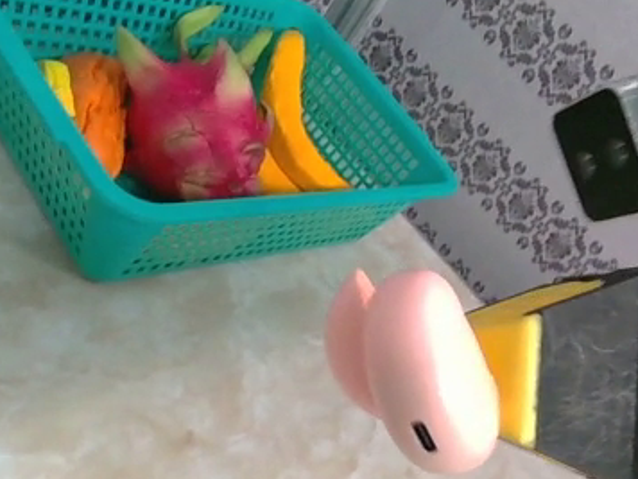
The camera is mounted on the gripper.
Nearer to camera: point (180, 42), or point (445, 451)?
A) point (445, 451) B) point (180, 42)
A) point (445, 451)
Which of point (140, 262) and point (603, 198) is at the greater distance from the camera?
A) point (140, 262) B) point (603, 198)
A) point (140, 262)
Give the depth of point (425, 420) relative to the camera.
A) 146 mm B) 98 mm C) 66 mm
A) 146 mm
